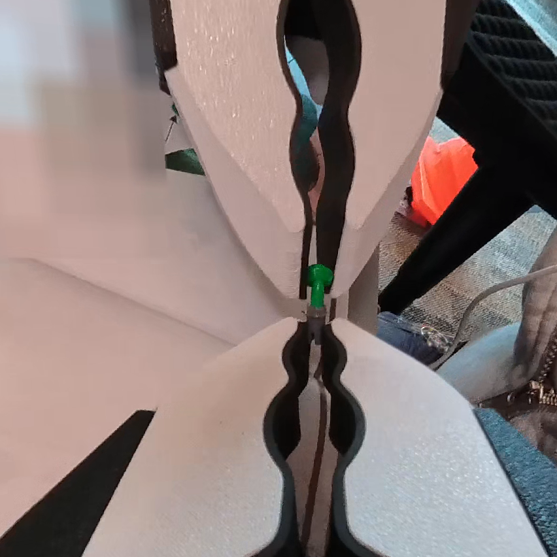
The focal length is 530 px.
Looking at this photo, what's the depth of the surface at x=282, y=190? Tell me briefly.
From the lens, the surface at x=282, y=190 is about 4.7in away.
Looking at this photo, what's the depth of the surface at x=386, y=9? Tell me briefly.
From the lens, the surface at x=386, y=9 is about 4.9in away.
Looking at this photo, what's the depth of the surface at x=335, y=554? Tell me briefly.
From the lens, the surface at x=335, y=554 is about 2.7in away.
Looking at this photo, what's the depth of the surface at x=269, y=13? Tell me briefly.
From the lens, the surface at x=269, y=13 is about 4.6in away.
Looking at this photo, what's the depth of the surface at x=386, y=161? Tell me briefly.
From the lens, the surface at x=386, y=161 is about 5.0in away.
